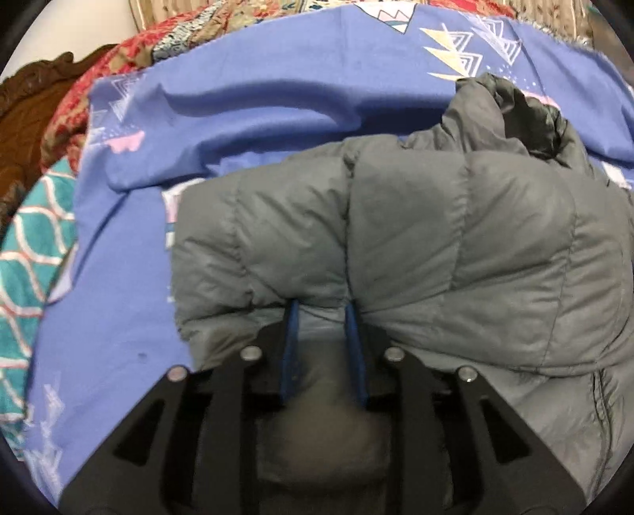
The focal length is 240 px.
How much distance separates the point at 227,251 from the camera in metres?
0.099

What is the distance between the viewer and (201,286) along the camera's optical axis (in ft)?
0.326

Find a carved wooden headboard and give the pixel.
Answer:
(31,103)

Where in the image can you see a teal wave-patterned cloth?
(28,253)

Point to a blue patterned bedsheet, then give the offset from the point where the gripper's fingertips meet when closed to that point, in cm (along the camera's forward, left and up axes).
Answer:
[277, 67], offset (6.7, 4.4, 22.6)

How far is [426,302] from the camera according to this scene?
9.6 cm

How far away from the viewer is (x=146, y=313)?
5.94 inches

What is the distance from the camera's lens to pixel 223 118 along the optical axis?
224mm

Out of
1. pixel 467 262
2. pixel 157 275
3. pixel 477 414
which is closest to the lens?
pixel 477 414

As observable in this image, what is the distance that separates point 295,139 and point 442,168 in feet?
0.531

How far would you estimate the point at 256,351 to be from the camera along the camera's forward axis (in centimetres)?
7.4

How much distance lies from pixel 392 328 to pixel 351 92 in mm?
182

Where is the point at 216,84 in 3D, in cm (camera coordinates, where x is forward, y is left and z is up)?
(21.5, 11.9, 19.2)

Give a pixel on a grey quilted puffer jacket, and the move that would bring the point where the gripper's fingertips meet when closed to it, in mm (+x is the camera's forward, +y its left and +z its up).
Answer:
(455, 237), offset (-44, -54, 40)

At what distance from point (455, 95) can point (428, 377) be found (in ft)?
0.549

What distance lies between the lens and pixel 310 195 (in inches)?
3.78

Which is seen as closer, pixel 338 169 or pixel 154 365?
pixel 338 169

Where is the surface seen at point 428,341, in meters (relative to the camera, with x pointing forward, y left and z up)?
(0.093, -0.047, -0.039)

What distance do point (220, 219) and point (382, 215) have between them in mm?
67

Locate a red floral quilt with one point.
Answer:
[131,52]

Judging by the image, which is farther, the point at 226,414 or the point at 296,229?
the point at 296,229

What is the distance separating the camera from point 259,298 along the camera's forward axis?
0.106m
